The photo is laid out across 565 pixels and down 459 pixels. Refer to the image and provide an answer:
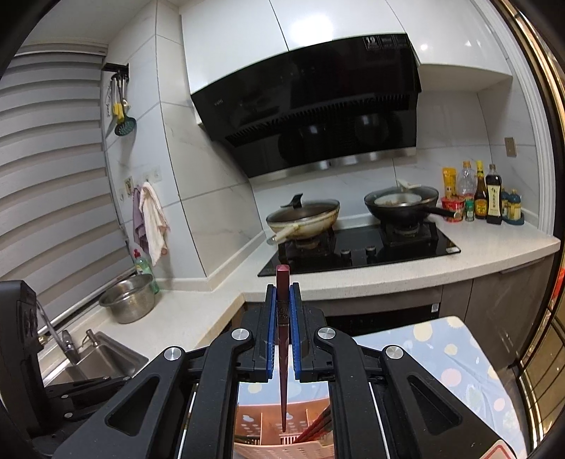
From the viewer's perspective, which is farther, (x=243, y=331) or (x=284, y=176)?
(x=284, y=176)

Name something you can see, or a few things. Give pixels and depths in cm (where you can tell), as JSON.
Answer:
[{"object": "single dark red chopstick", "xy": [283, 339]}, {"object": "pink basket", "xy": [261, 424], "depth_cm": 22.2}]

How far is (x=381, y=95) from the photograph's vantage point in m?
0.630

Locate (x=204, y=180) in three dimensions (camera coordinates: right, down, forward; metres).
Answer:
(-0.330, -0.239, 0.855)

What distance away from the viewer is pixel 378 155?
0.940 m

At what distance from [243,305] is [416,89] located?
1037 mm

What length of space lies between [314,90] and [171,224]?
739 millimetres

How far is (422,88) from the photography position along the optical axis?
2.482 feet

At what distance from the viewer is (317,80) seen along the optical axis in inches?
25.01

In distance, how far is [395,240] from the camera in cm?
78.8

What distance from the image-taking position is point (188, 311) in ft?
2.234

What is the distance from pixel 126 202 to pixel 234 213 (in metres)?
0.547

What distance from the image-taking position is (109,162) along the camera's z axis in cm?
78.4

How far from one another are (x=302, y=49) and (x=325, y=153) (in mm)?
518

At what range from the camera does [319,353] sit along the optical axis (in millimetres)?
73

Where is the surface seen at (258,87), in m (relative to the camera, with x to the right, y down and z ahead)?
(-0.096, -0.569, 0.684)

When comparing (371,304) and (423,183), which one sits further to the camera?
(423,183)

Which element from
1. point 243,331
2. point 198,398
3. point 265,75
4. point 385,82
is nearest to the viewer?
point 198,398
